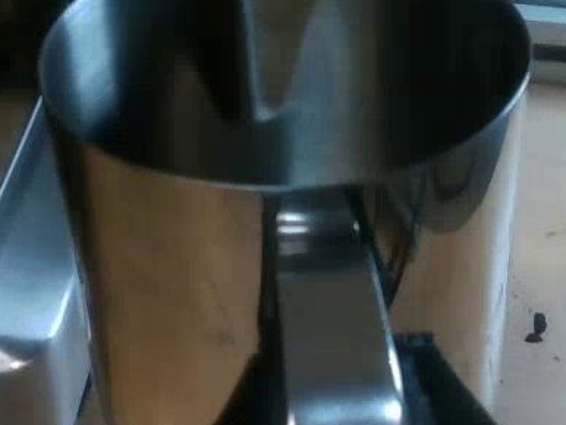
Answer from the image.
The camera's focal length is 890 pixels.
The shiny steel mug located at 286,154 sits 0.198 m from the camera.
In terms of distance to the camera, between the spot at pixel 487,147 and the spot at pixel 474,31 the larger belongs to the spot at pixel 474,31.
The distance separating the shiny steel mug located at 286,154 and the spot at pixel 474,31 is roughly 0.051 m.
